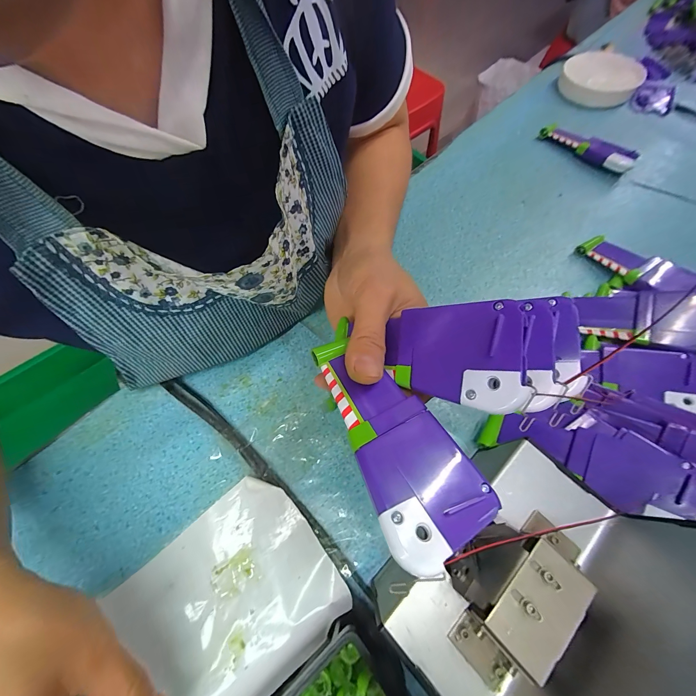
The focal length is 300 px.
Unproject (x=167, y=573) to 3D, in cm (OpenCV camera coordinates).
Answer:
(-12.8, 16.1, 21.3)

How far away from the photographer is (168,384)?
0.27 meters

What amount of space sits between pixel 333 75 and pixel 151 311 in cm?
18.8

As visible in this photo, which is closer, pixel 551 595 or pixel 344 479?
pixel 551 595

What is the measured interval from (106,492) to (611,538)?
33.9 cm

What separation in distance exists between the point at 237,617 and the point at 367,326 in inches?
8.47

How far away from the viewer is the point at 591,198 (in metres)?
0.36

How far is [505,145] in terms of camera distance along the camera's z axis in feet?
1.36

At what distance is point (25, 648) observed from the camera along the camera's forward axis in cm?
13.5

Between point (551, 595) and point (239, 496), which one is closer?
point (551, 595)

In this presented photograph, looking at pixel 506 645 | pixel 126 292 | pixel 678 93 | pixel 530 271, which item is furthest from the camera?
pixel 678 93

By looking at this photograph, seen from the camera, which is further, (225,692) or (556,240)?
(556,240)

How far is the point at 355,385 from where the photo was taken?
164 millimetres

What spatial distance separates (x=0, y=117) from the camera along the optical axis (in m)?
0.12

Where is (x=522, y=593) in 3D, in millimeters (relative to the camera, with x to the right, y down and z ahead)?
(73, 102, 125)

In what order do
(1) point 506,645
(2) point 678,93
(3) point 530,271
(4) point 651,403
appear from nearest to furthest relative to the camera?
1. (1) point 506,645
2. (4) point 651,403
3. (3) point 530,271
4. (2) point 678,93

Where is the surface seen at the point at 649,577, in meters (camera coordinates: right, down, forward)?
(0.130, 0.099, 0.129)

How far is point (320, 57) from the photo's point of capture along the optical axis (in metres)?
0.17

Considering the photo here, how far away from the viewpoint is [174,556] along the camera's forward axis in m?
0.22

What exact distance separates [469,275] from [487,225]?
82 millimetres

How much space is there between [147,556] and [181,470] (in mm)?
59

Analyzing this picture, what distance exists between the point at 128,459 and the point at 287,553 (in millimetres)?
154

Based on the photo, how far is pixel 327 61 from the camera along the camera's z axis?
177 mm
